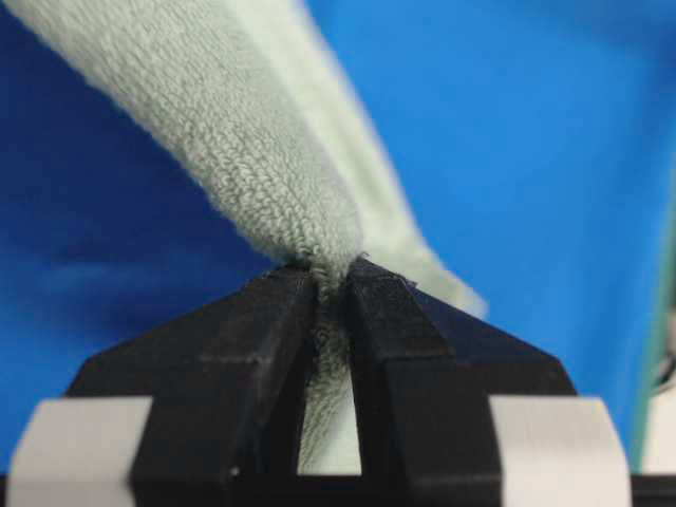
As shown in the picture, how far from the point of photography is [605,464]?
0.283ft

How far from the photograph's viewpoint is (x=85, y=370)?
0.098 metres

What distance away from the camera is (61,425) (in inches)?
3.55

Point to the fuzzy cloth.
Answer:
(244,127)

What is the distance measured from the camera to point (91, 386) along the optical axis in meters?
0.096

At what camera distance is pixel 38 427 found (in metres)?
0.090
